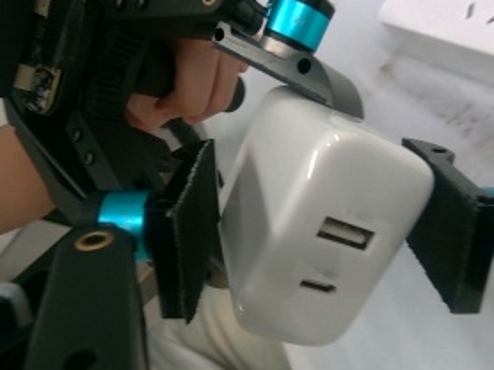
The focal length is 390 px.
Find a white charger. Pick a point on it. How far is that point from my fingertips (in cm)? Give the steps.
Where the fingertips would meet: at (307, 212), depth ≈ 11.2 cm
White charger: at (327, 189), depth ≈ 8.1 cm
Forward = object depth − fingertip depth = 8.1 − 11.2 = -3.1 cm
Right of the fingertips ≈ 0.2 cm
Down from the fingertips ≈ -0.7 cm
Straight-line distance = √(forward² + right² + down²) = √((-3.1)² + 0.2² + (-0.7)²) = 3.2 cm
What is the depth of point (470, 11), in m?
0.172
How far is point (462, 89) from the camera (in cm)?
19.3
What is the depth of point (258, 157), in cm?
10.8
